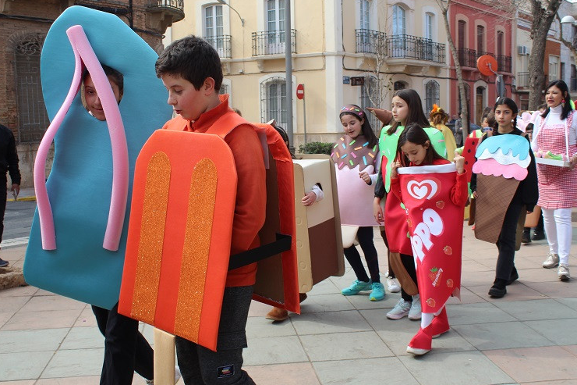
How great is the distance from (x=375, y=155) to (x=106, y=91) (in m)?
3.09

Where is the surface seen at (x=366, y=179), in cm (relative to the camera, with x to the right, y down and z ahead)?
(65, -11, 532)

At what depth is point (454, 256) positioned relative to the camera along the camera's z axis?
4.22 m

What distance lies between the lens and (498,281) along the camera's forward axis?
5.45 m

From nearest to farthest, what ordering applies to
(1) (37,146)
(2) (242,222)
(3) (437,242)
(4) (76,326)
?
1. (2) (242,222)
2. (3) (437,242)
3. (4) (76,326)
4. (1) (37,146)

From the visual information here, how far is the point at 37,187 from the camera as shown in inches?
109

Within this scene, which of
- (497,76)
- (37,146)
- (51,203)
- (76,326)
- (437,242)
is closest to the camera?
(51,203)

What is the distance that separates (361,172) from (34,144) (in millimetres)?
14005

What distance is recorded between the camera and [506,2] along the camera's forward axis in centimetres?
1842

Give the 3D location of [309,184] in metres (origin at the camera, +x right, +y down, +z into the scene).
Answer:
(0.15, -0.06, 4.62)

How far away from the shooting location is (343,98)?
1053 inches

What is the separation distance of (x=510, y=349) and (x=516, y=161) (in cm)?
178

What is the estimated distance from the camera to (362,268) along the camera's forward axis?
222 inches

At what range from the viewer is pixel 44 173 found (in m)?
2.81

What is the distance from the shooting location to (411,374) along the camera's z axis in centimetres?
382

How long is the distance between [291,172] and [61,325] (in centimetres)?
313

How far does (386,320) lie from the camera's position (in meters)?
4.89

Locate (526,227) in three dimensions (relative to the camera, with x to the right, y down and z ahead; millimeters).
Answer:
(2925, 431, 7907)

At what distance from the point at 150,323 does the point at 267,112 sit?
2604 centimetres

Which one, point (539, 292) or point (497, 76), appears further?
point (497, 76)

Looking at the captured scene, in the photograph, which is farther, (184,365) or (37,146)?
(37,146)

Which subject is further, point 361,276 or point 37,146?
point 37,146

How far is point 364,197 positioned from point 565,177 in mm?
2224
